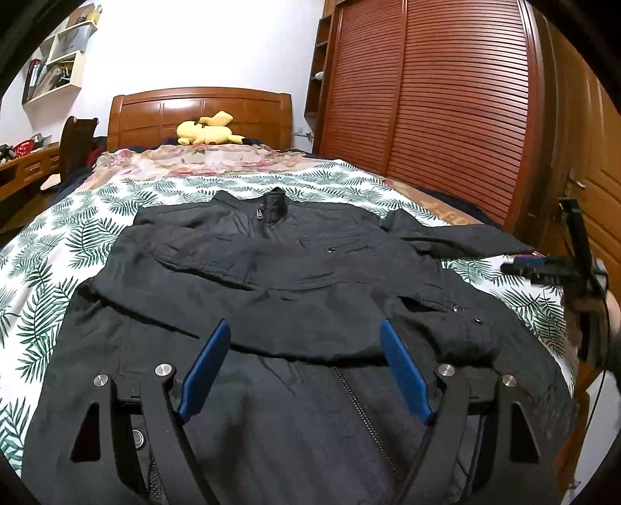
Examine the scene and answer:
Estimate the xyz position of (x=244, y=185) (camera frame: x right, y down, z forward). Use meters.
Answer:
(-0.153, -0.195, 0.587)

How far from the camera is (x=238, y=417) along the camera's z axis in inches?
4.25

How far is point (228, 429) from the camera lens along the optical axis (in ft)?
0.329

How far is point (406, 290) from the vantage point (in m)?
0.235

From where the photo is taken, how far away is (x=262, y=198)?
0.451 meters

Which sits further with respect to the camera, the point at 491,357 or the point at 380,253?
the point at 380,253

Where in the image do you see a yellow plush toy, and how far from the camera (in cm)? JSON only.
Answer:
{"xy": [208, 130], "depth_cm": 110.2}

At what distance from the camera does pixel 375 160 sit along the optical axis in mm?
965

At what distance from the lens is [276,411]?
0.115m

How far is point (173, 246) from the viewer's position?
9.64 inches

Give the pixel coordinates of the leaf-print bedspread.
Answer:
[58, 241]

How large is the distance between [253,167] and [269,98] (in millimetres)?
854

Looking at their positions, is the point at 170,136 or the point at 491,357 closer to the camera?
the point at 491,357

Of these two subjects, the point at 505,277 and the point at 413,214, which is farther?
the point at 413,214

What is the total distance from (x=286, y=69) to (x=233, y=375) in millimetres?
1833

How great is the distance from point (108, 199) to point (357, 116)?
110.3 cm

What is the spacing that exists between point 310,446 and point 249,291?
0.139 meters

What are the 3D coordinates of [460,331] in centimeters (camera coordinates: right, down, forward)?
(12.1, 5.4, 15.1)

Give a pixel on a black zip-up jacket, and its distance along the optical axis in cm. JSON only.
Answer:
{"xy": [272, 272], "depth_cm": 23.5}

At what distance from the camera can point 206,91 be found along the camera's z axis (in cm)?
110.7

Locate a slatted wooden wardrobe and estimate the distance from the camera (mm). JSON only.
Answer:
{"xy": [446, 109], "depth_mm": 595}
